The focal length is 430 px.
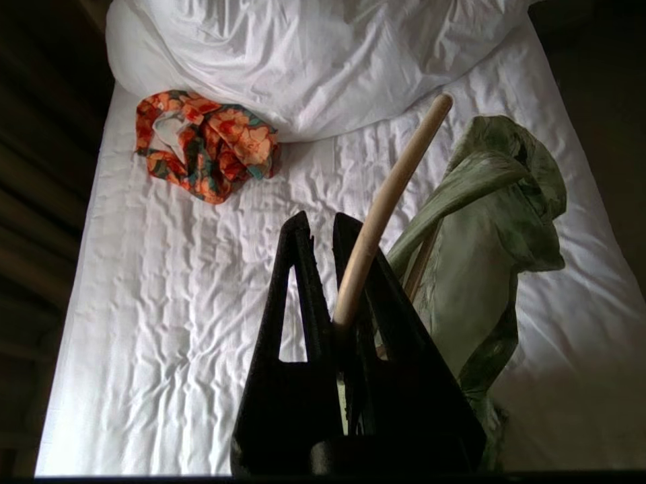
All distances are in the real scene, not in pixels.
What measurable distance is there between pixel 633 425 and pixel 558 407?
9.6cm

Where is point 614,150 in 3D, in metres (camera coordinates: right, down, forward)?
(0.953, -0.300, 1.486)

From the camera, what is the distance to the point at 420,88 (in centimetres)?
95.8

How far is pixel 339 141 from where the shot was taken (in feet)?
3.340

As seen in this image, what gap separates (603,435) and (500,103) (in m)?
0.650

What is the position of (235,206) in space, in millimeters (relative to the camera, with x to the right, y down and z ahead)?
(-210, -83, 1014)

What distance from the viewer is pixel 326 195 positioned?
96.5 centimetres

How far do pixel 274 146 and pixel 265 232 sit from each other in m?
0.195

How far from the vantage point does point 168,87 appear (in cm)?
108.8

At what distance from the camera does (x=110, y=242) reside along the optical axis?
105.4 cm

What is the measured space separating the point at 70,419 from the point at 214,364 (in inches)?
13.48

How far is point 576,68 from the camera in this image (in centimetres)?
165.9

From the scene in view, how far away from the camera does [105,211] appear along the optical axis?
1.102 m

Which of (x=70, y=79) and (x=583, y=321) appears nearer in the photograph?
(x=583, y=321)

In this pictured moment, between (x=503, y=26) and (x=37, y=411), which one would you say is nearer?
(x=503, y=26)

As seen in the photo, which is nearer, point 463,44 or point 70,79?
point 463,44

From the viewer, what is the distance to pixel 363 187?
3.110 feet

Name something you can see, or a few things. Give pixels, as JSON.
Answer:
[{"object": "shirt", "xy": [485, 269]}, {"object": "hanger", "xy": [389, 195]}]
